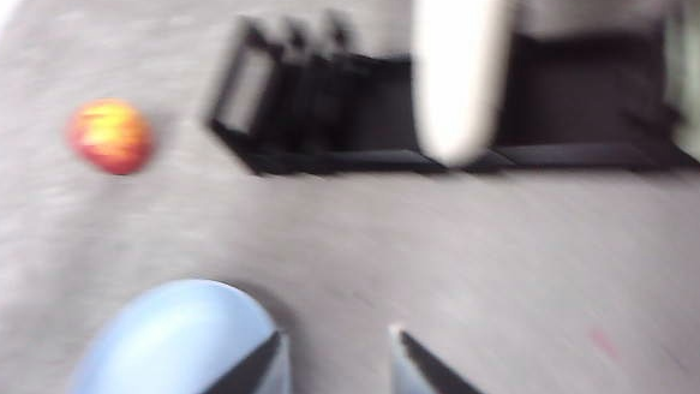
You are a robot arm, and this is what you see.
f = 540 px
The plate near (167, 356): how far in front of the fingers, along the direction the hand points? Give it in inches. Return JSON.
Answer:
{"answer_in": 10.6}
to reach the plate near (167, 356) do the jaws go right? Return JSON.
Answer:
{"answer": false}
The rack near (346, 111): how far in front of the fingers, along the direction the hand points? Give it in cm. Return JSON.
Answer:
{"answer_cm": 37.5}
